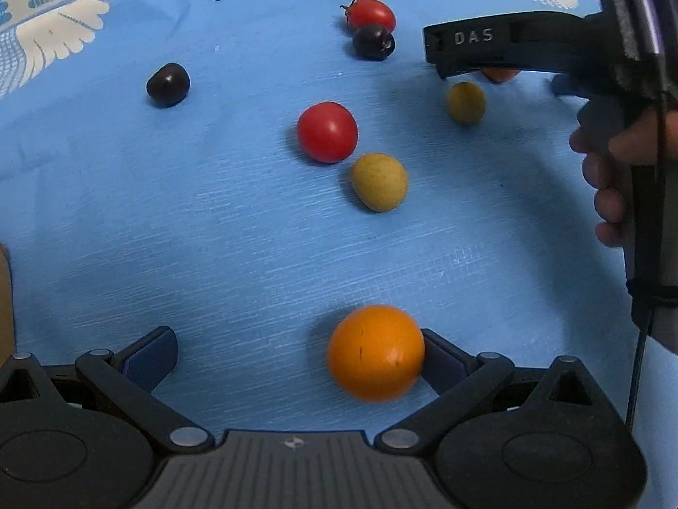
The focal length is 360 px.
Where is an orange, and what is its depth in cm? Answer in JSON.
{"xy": [375, 352], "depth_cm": 11.8}
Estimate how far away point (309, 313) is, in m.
0.153
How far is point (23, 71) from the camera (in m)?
0.225
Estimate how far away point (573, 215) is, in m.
0.170
